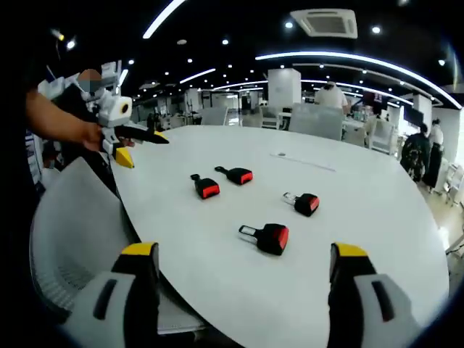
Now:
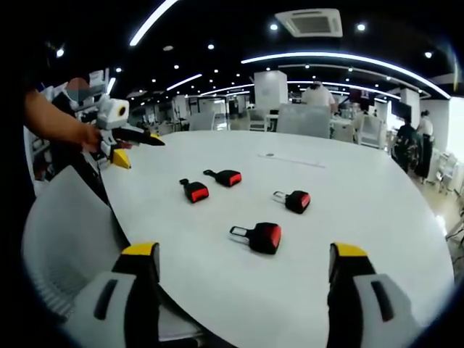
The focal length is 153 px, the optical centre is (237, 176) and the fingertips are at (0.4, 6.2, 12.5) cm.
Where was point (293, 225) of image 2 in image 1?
[301, 228]
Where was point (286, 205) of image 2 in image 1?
[295, 207]
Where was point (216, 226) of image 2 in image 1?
[225, 224]
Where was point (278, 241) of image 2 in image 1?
[285, 243]
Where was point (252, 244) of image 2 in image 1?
[260, 244]
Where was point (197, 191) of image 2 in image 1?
[208, 187]
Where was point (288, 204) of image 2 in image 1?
[297, 206]
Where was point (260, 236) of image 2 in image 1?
[268, 237]
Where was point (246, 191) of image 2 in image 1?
[257, 190]
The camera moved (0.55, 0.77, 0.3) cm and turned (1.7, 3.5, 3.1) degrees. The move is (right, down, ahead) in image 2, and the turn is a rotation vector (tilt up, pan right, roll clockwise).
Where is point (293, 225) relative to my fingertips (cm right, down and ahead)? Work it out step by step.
In image 1: (301, 228)
Lens distortion: small
Without the rotation = (301, 228) rotated by (-1.7, -3.5, -3.1) degrees = (294, 229)
Parallax in y = 229 − 225 = 4 px, too small to triangulate
Estimated depth ≈ 26.6 cm
Right of the camera ≈ 10.6 cm
Down from the camera ≈ 9.3 cm
Offset = (right, down, depth) − fingertips = (10.6, 9.3, 26.6) − (0.4, 6.2, 12.5) = (10.2, 3.1, 14.1) cm
Would the fingertips close on that exact spot? no
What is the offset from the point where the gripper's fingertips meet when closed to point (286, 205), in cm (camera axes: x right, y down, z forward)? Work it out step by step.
In image 1: (295, 207)
Lens distortion: small
Without the rotation = (295, 207) rotated by (-1.7, -3.5, -3.1) degrees = (287, 208)
Parallax in y = 208 − 205 = 3 px, too small to triangulate
Estimated depth ≈ 31.5 cm
Right of the camera ≈ 10.5 cm
Down from the camera ≈ 6.2 cm
Offset = (right, down, depth) − fingertips = (10.5, 6.2, 31.5) − (0.4, 6.2, 12.5) = (10.1, 0.0, 19.0) cm
Would the fingertips close on that exact spot? no
